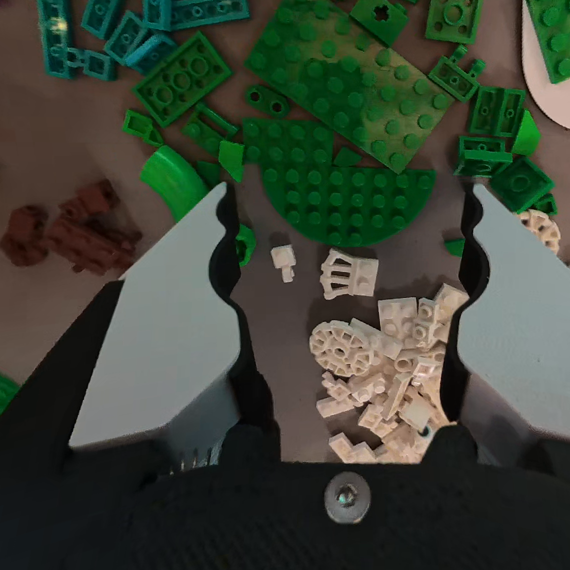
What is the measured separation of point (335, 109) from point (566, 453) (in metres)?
0.112

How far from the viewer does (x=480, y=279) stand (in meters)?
0.089

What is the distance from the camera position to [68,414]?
0.244 ft

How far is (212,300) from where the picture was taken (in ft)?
0.293

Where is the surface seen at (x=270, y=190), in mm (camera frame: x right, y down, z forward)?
(-4, -37, 149)

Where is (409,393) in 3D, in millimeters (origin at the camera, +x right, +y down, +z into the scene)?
(57, 47, 183)

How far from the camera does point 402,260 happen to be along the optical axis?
158 millimetres

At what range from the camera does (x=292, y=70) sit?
0.123 meters

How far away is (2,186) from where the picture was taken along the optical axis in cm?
17.1

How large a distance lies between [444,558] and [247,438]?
0.098 feet

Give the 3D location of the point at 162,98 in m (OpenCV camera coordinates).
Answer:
(-0.041, -0.066, 0.139)

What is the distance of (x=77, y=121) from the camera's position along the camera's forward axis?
15.2 cm

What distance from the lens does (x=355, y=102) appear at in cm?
12.4

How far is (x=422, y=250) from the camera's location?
15.5 centimetres
